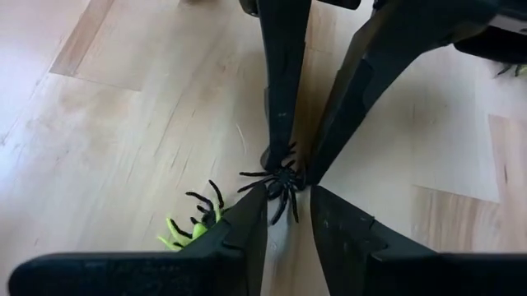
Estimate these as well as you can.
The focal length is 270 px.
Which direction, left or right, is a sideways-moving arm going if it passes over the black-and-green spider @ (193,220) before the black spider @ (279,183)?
Right
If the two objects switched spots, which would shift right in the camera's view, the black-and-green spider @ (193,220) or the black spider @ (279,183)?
The black-and-green spider
